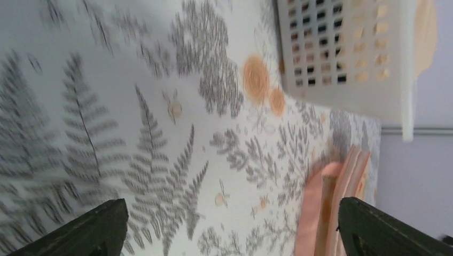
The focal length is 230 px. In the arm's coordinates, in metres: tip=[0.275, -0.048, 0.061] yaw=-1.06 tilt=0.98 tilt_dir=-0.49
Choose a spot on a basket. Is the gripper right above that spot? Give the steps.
Basket: at (348, 37)
Going straight down, the gripper lands at: (159, 192)
Offset right in the image ~ 0.113 m
Offset up in the image ~ 0.104 m
Image right, in the arm's axes = (cos(yaw), sin(yaw)) = (cos(-1.06), sin(-1.06)) = (0.489, -0.872)
Image up, in the arm's axes = (-sin(yaw), cos(yaw)) = (0.872, 0.489)
Move = offset right * image right + offset up * image up = 0.113 * (0.489, -0.872) + 0.104 * (0.872, 0.489) = (0.146, -0.048) m
New position = tip + move = (0.275, -0.048) + (0.146, -0.048) = (0.421, -0.096) m
Length of the move = sqrt(0.146**2 + (-0.048)**2) = 0.154 m
Lined up (within 0.02 m)? 0.154 >= 0.02, so no
